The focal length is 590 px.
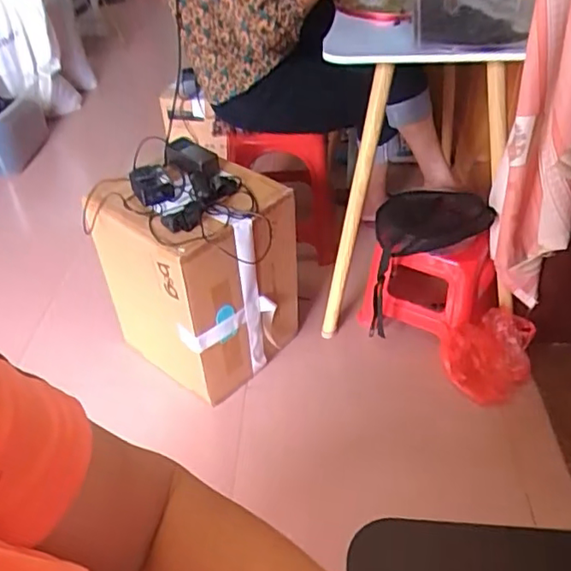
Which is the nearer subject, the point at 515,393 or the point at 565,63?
the point at 565,63

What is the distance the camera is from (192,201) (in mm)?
1209

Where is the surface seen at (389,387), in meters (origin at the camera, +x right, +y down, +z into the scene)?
(0.266, 0.262, 1.502)

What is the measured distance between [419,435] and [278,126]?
0.871 m

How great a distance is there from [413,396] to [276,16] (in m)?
0.972

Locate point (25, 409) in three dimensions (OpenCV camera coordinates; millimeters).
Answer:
(-125, 59, 280)

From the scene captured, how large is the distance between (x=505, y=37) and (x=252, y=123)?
0.641 m

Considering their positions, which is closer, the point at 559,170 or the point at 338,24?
the point at 559,170

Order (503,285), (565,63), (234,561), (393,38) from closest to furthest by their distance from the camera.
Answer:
(234,561)
(565,63)
(393,38)
(503,285)

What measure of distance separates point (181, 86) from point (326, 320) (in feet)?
3.763

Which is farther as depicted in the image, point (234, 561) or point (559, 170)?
point (559, 170)

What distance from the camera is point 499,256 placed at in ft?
4.431

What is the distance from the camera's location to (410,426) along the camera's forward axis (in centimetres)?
146.0

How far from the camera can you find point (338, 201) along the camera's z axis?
200.7 centimetres

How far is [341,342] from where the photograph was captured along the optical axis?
5.240 ft

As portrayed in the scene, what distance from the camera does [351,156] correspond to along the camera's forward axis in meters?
2.221

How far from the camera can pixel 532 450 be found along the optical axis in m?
1.280

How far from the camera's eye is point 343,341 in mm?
1595

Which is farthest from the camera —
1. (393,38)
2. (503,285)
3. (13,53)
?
(13,53)

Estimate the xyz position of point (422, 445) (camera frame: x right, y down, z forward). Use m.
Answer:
(0.336, 0.393, 1.435)

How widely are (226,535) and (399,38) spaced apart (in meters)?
1.189

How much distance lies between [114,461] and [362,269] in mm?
1580

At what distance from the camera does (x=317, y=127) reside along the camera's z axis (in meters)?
1.587
